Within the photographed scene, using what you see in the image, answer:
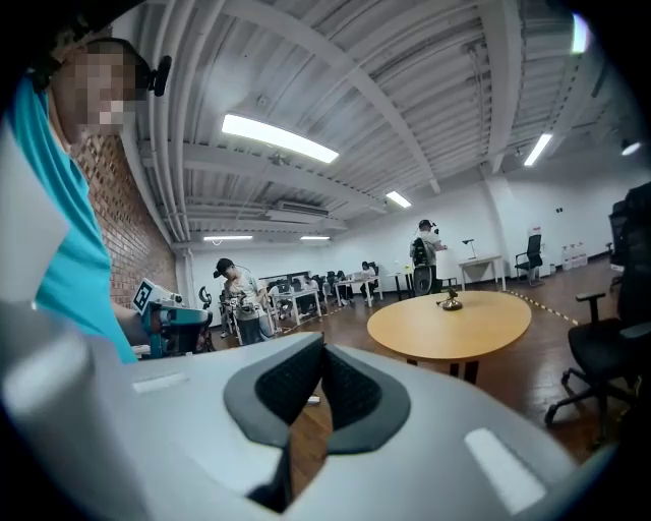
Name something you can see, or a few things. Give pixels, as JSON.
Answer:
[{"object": "chair", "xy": [610, 345]}, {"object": "table", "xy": [453, 327]}]

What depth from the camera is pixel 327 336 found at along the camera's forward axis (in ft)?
8.422
